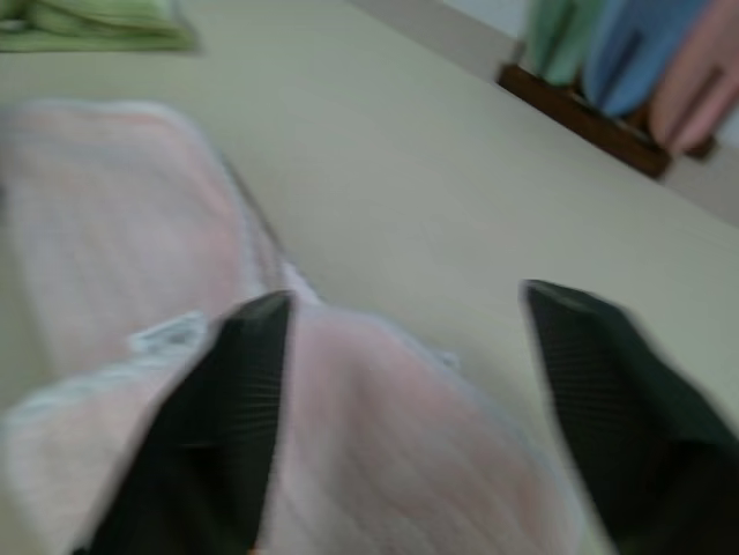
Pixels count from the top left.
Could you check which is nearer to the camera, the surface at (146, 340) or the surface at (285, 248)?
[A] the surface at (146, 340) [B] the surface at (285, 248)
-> A
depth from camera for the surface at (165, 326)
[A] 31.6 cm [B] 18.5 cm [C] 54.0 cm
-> B
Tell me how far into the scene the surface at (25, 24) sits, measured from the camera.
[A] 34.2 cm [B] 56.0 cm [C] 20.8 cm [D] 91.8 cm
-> A
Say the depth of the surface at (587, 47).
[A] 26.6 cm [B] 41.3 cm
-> B
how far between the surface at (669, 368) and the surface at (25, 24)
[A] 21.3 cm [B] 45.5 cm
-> B
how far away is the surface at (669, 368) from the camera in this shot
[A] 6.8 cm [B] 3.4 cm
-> A
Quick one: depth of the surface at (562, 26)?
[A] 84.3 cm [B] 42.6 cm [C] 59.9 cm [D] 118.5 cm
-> B
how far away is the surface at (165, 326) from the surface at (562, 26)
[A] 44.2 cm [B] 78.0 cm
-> A
